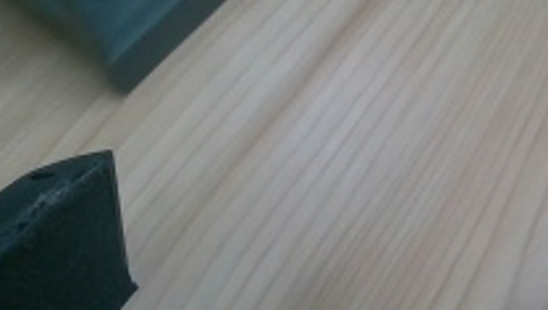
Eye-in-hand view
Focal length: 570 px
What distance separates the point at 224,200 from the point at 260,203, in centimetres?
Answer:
0.9 centimetres
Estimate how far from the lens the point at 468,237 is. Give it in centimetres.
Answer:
13.1 centimetres
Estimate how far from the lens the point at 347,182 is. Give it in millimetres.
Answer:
143 millimetres
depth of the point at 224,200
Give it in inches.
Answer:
5.7 inches
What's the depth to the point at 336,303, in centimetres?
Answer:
12.8 centimetres
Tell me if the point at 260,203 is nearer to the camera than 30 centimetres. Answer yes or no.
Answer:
Yes
